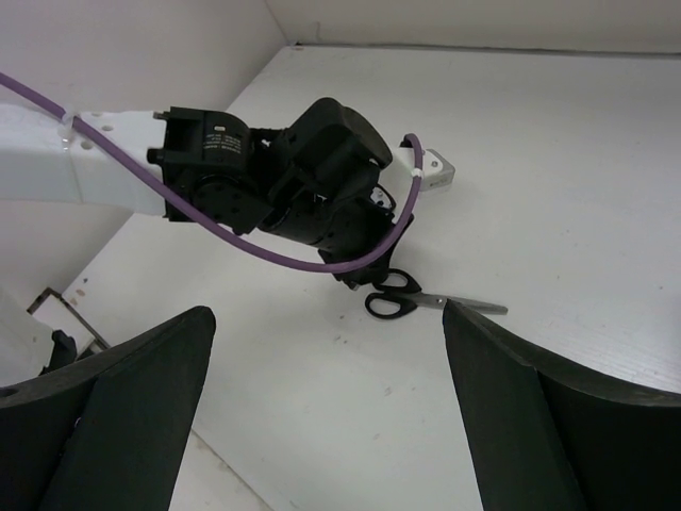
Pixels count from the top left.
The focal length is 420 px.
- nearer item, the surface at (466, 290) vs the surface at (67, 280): the surface at (466, 290)
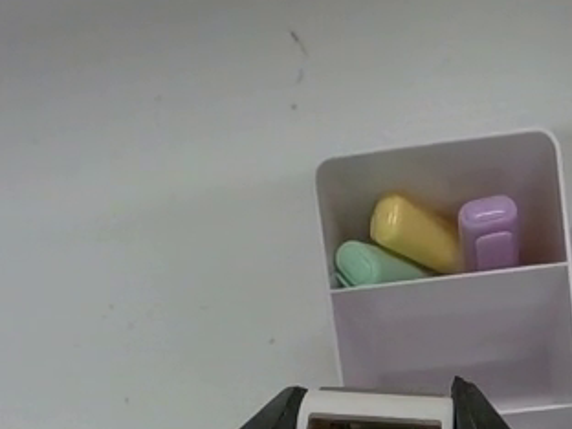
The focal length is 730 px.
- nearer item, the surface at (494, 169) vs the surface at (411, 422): the surface at (411, 422)
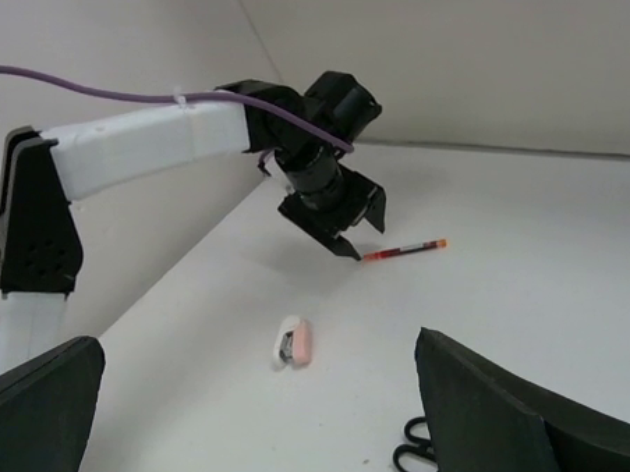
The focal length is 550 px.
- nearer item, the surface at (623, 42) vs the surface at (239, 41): the surface at (623, 42)
